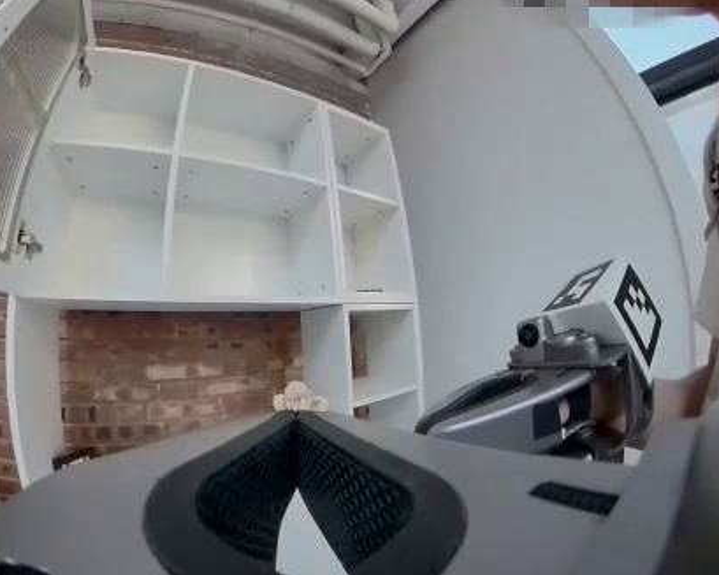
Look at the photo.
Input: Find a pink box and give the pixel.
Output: This photo doesn't show any pink box.
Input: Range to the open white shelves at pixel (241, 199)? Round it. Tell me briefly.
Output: I'd estimate 68 centimeters.
